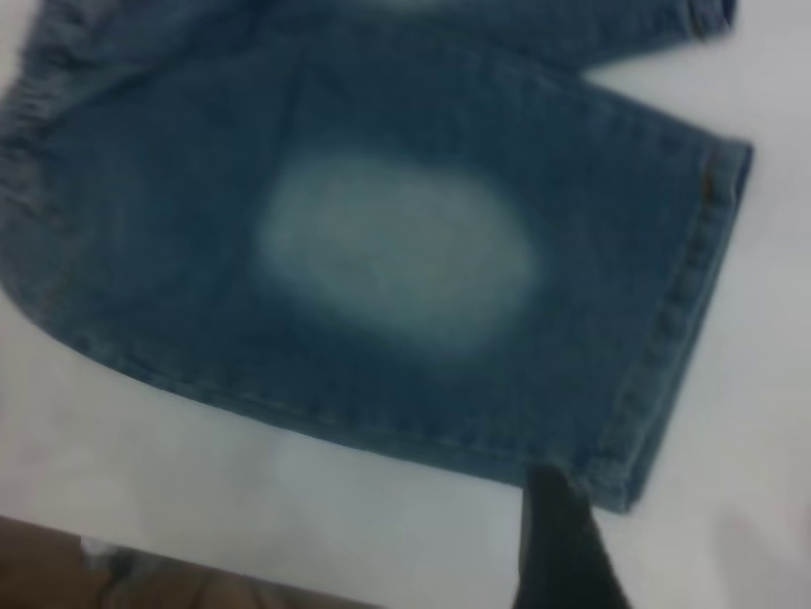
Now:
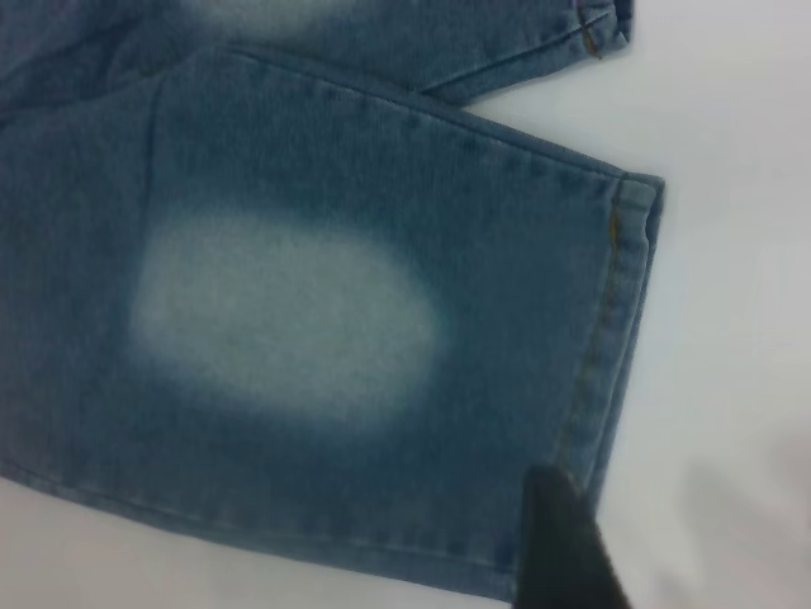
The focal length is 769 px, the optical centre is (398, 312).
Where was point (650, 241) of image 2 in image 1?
[738, 196]
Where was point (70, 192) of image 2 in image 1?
[217, 129]
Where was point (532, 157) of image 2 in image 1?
[636, 121]
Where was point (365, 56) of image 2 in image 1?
[490, 28]
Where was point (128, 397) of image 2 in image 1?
[250, 308]
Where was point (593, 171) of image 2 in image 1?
[691, 135]
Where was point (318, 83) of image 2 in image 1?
[448, 48]
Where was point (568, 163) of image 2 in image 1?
[667, 126]
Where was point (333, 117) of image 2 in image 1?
[457, 77]
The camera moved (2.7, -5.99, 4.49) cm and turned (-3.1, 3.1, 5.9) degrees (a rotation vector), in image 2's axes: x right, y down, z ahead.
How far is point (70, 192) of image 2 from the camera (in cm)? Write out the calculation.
Same point in image 1: (217, 129)
Lens distortion: small
Without the rotation = (217, 129) rotated by (3.1, -3.1, -5.9) degrees = (149, 104)
Shift in y = 104 − 192 = -88 px
Pixels from centre = 104 − 312 = -208 px
Depth = (focal length × move down − pixels from centre × move ahead) ÷ shift = (769 × (-5.99) − (-208) × 4.49) ÷ (-88) = (-4606.31 − (-933.92)) ÷ (-88) = -3672.39 ÷ (-88) = 41.7 cm
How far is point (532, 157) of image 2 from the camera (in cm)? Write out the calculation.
Same point in image 1: (636, 121)
Lens distortion: small
Without the rotation = (636, 121) rotated by (3.1, -3.1, -5.9) degrees = (572, 58)
Shift in y = 58 − 157 = -99 px
Pixels from centre = 58 − 312 = -254 px
Depth = (focal length × move down − pixels from centre × move ahead) ÷ shift = (769 × (-5.99) − (-254) × 4.49) ÷ (-99) = (-4606.31 − (-1140.46)) ÷ (-99) = -3465.85 ÷ (-99) = 35.0 cm
